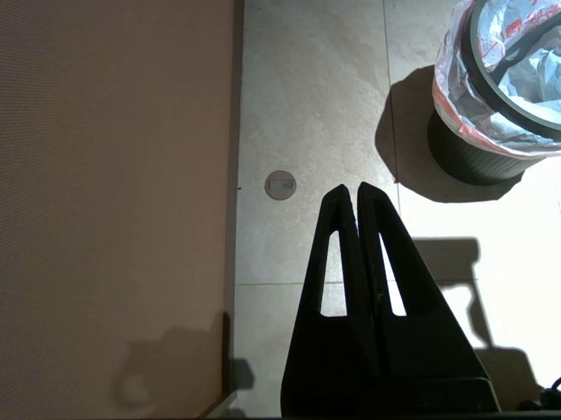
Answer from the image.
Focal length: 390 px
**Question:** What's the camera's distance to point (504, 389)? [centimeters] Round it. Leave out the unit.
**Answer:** 64

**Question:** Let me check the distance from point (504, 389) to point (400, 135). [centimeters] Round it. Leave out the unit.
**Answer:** 50

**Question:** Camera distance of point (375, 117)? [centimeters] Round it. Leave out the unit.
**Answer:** 78

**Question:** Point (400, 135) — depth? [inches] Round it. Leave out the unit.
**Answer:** 30

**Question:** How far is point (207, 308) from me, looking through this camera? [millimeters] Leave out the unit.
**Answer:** 568

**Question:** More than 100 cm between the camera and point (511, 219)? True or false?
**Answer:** False

